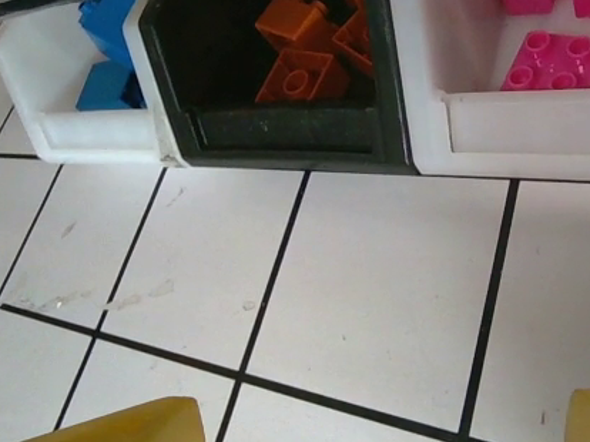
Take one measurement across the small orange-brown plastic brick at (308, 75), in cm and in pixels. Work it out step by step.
True span ≈ 3.9 cm
Edges: (269, 77), (349, 74)
Span in the image = √((349 - 269)² + (77 - 74)²) = 80 px
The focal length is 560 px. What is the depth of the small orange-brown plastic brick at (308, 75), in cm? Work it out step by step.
Depth = focal length · true span / span in the image = 560 · 3.9 / 80 = 27.3 cm
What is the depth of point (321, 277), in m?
0.24
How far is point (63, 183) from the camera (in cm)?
35.8
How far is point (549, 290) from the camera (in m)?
0.20
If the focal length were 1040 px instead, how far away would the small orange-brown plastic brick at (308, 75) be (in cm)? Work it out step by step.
Depth = focal length · true span / span in the image = 1040 · 3.9 / 80 = 50.7 cm
